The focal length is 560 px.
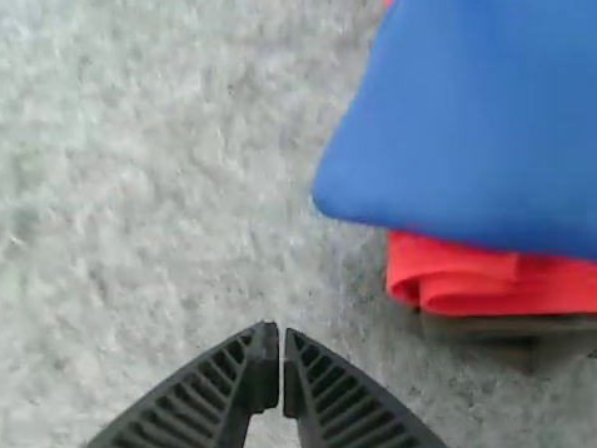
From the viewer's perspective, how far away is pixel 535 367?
0.167 m

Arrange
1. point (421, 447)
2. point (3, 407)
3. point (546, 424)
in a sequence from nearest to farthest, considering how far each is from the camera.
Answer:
1. point (421, 447)
2. point (546, 424)
3. point (3, 407)

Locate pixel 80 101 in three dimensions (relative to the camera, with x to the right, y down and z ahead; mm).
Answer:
(-91, -51, 244)

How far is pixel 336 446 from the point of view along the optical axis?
0.093 meters

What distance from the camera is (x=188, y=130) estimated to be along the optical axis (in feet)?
0.765

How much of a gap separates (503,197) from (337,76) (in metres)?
0.119

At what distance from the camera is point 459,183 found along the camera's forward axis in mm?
137

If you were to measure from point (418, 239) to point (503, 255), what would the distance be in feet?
0.071

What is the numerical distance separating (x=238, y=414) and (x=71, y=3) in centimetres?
22.4

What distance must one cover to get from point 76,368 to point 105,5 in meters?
0.159

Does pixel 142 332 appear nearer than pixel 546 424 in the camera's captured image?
No

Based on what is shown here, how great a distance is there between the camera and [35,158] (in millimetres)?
238

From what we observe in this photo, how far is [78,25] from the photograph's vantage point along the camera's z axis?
0.258 m

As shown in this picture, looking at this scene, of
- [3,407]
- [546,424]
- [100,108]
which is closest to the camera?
[546,424]

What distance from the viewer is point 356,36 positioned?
9.34 inches

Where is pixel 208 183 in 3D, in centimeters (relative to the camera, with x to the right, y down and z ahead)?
(-3.5, -1.6, 22.4)

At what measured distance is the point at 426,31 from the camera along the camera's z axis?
155 mm

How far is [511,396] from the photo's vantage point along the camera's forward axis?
0.184m

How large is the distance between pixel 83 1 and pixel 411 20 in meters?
0.169

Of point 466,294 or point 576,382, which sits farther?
point 576,382

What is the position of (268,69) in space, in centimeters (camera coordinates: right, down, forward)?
(-1.2, -6.4, 23.8)

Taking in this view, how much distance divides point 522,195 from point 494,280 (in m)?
0.023

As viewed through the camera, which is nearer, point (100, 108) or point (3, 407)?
point (3, 407)
